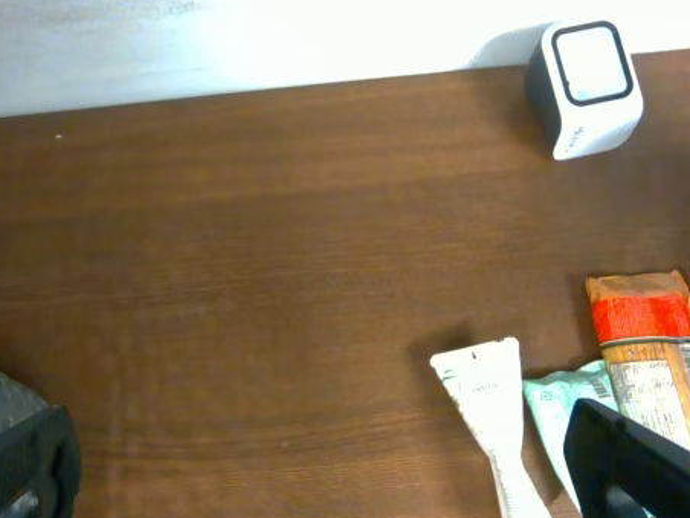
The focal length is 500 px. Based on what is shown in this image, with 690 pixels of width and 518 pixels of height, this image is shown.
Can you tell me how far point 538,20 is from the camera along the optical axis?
22.07 inches

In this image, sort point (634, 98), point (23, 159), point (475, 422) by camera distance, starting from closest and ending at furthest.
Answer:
point (475, 422) < point (634, 98) < point (23, 159)

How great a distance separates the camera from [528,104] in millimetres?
594

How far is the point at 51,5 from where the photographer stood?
18.95 inches

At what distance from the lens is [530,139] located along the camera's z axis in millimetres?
575

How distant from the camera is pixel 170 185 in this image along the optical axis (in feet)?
1.83

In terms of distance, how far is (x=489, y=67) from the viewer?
0.62 metres

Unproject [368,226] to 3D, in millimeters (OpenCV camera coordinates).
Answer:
(24, -34, 532)

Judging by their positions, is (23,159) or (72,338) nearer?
(72,338)

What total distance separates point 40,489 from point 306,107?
0.56 m

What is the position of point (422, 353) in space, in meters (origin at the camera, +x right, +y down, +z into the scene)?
(0.073, 0.090, 0.478)

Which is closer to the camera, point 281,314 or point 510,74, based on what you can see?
point 281,314

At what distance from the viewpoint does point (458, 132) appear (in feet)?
1.91

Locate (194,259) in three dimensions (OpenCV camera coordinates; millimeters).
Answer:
(-160, 0, 520)

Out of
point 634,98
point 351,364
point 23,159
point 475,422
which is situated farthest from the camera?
point 23,159

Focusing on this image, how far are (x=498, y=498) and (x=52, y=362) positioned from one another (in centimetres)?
43.4

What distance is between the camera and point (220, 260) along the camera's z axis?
1.702 ft

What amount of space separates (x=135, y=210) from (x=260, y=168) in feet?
0.48

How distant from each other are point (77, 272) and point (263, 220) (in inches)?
8.08

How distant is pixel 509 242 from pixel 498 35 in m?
0.25

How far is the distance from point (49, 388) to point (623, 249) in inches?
23.24

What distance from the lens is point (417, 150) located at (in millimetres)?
571
